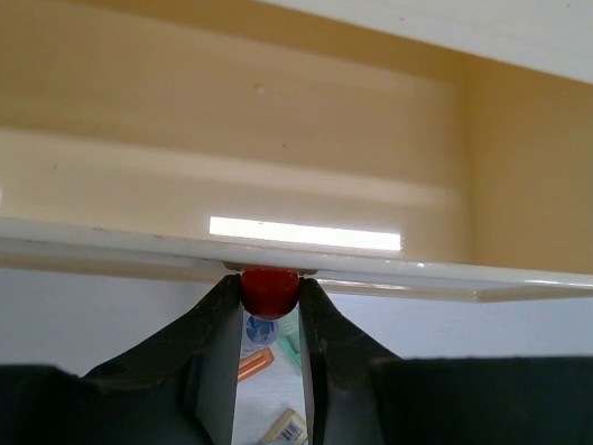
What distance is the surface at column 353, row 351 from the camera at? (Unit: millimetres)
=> 82 mm
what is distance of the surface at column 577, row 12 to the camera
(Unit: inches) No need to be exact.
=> 6 in
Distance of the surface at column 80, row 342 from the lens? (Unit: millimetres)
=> 287 mm
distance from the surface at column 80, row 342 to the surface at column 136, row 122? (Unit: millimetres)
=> 189 mm
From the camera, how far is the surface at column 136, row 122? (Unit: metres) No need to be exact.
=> 0.17 m
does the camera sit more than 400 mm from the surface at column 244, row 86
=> No
